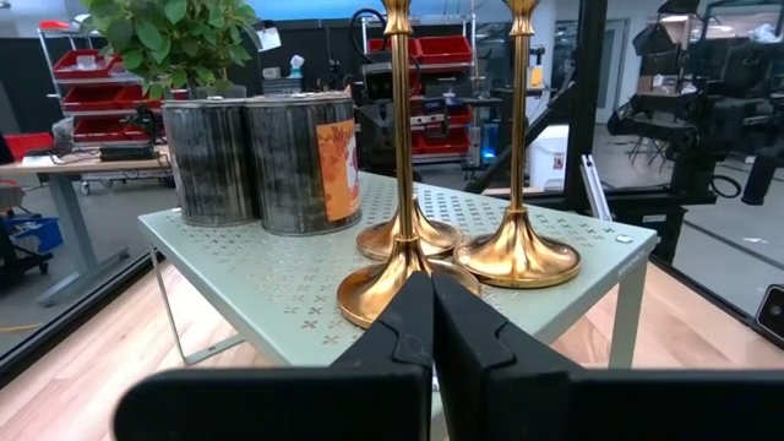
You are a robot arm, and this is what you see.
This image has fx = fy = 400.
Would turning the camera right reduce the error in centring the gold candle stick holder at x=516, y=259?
Yes.
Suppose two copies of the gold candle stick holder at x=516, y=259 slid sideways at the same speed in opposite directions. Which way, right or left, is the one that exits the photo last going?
Left.
